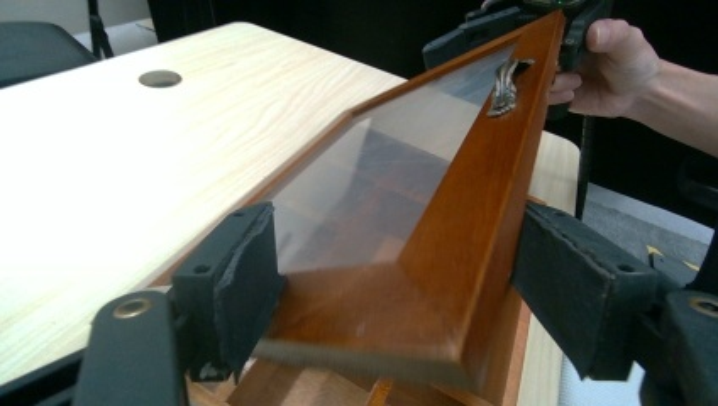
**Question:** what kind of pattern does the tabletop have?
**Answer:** Light wood grain

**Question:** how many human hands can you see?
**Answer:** There is one hand in view.

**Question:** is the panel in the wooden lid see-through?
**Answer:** Yes, it's see-through

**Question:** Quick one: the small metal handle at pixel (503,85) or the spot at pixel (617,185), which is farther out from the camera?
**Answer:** spot at pixel (617,185)

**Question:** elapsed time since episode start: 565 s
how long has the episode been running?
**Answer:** It has been running for 565 s.

